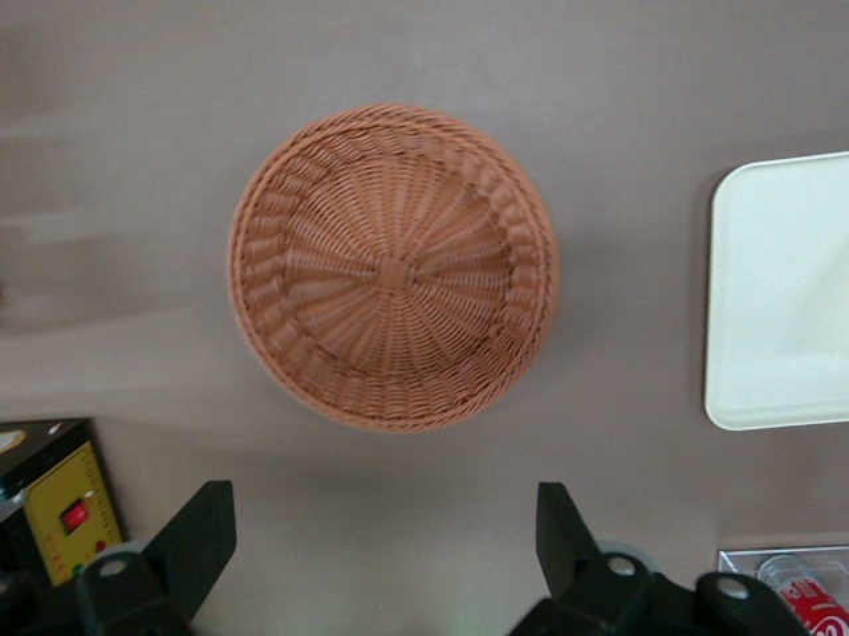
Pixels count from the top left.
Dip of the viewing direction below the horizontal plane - 73 degrees
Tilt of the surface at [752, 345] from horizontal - 0 degrees
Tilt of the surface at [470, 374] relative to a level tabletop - 55 degrees
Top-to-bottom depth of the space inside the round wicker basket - 4.9 cm
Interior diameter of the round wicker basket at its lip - 27.3 cm
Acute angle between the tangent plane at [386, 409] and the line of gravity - 32 degrees
